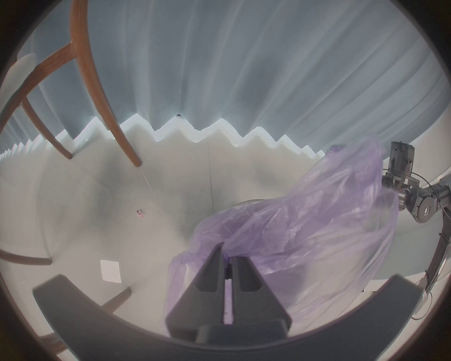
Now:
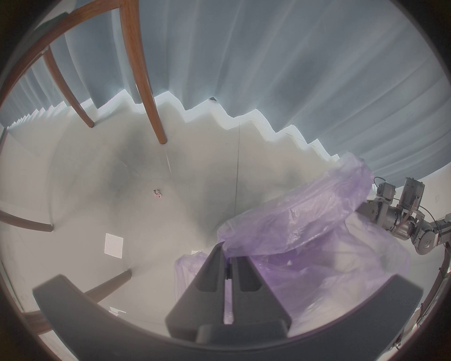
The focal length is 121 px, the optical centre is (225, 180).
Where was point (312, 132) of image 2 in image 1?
[279, 130]
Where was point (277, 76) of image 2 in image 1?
[236, 85]
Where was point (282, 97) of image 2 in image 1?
[243, 103]
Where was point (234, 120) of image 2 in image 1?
[201, 133]
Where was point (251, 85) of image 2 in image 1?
[211, 99]
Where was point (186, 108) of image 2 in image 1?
[155, 129]
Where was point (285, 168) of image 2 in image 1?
[257, 168]
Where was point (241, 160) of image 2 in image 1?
[213, 169]
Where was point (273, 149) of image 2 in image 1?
[242, 152]
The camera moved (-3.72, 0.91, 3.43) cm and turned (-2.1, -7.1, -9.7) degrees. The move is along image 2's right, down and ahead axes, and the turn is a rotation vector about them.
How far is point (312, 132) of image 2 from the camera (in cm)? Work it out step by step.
In image 1: (279, 130)
Lens distortion: too large to triangulate
Depth by eye: about 48.5 cm
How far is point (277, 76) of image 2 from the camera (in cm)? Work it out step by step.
In image 1: (236, 85)
Lens distortion: too large to triangulate
Depth by eye: about 32.3 cm
